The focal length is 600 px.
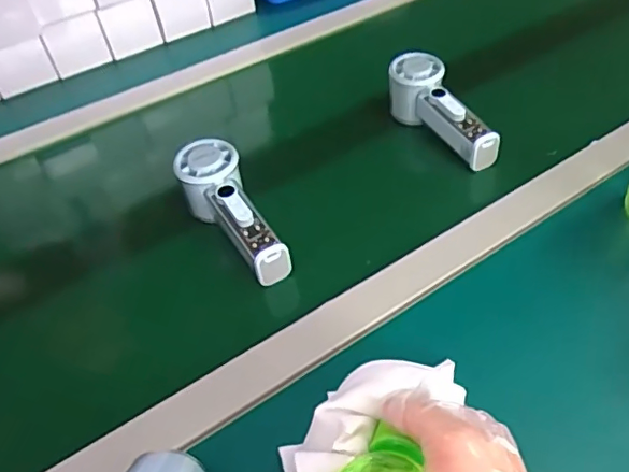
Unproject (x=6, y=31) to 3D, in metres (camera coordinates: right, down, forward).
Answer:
(-0.348, -0.232, 0.713)

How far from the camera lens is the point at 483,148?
558 mm

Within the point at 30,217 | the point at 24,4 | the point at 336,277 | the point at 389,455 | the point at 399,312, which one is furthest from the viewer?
the point at 30,217

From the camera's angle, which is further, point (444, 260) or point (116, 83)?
point (116, 83)

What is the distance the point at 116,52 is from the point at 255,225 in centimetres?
41.8

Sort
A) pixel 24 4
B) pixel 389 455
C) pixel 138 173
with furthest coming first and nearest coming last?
pixel 138 173
pixel 24 4
pixel 389 455

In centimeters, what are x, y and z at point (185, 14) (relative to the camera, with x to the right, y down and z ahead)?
(-17.1, -29.6, 81.7)

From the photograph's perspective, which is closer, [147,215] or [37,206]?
[37,206]

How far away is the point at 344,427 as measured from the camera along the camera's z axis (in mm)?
329

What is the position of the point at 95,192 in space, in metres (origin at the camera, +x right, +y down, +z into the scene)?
(-0.305, -0.060, 0.866)

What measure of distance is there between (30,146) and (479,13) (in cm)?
85.6

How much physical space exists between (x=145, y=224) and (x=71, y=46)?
28.4cm

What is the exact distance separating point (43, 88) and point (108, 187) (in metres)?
0.159

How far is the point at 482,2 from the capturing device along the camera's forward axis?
1.159m

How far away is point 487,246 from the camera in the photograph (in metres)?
0.503

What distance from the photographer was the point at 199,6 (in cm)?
82.2

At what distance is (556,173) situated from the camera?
54.5 cm

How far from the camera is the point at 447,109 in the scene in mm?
586

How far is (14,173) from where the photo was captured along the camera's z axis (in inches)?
28.75

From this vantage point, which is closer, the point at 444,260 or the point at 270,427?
the point at 270,427

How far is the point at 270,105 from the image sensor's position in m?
0.975

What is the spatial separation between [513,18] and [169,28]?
71.7cm

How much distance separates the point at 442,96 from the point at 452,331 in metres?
0.256
